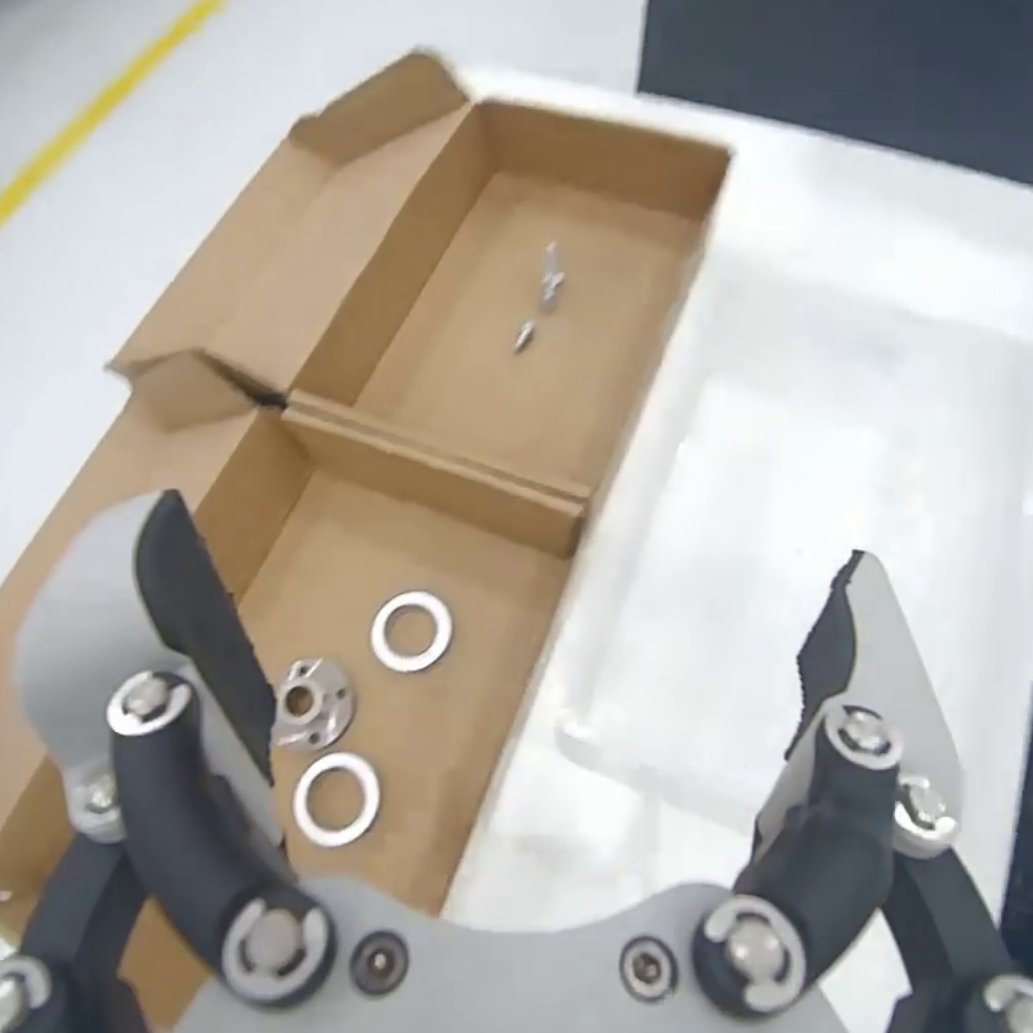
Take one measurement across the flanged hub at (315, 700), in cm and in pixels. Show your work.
Actual size ≈ 5.6 cm
Edge pixels: (309, 751), (321, 659)
Size in the image = sqrt((321 - 309)^2 + (751 - 659)^2) = 93 px
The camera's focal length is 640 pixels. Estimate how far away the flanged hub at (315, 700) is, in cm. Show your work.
Depth = focal length * actual size / size in the image = 640 * 5.6 / 93 = 38.5 cm
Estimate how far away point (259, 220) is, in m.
0.62
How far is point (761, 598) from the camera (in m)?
0.40
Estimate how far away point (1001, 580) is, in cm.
39.9
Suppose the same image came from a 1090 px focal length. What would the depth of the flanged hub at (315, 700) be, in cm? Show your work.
Depth = focal length * actual size / size in the image = 1090 * 5.6 / 93 = 65.6 cm
